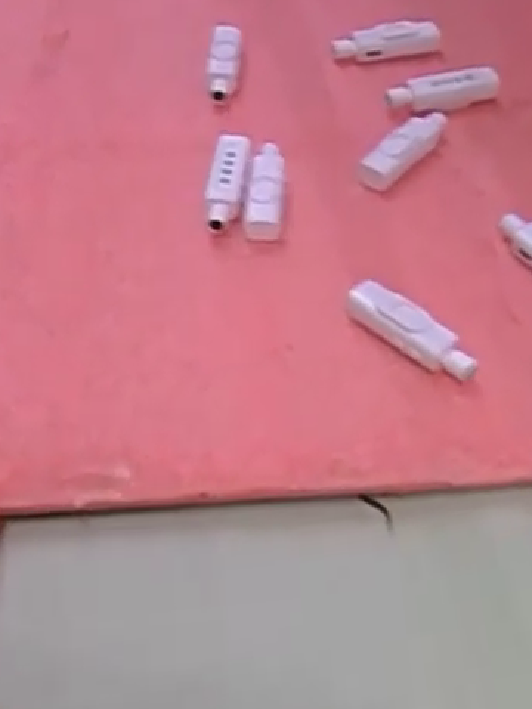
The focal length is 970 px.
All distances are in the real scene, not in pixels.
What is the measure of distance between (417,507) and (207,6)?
307 millimetres

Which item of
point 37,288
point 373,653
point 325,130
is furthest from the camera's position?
point 325,130

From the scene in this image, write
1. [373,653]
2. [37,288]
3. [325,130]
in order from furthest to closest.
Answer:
1. [325,130]
2. [37,288]
3. [373,653]

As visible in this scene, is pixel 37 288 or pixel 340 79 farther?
pixel 340 79

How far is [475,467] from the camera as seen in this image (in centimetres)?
34.6

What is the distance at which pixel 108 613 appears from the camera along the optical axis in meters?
0.34

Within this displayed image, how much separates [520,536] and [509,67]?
27.6 cm

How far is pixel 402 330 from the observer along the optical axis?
36.5cm

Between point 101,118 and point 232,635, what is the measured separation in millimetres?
258

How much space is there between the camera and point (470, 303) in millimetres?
386

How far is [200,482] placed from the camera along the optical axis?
0.33 metres

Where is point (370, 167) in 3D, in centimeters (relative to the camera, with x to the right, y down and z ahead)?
(4.7, -8.4, 43.3)

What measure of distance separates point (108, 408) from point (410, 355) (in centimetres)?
11.5

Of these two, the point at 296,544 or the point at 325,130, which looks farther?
the point at 325,130

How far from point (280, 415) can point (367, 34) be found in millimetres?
245

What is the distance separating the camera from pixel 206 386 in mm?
366

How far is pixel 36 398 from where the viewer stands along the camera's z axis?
36.1 cm

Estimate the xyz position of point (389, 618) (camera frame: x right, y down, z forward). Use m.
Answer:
(0.043, 0.092, 0.337)

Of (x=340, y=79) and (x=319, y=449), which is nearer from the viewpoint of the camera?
(x=319, y=449)

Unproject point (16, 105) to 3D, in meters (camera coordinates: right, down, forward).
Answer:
(-0.124, -0.124, 0.481)

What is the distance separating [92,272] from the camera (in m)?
0.40

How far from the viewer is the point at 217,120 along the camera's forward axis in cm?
46.4
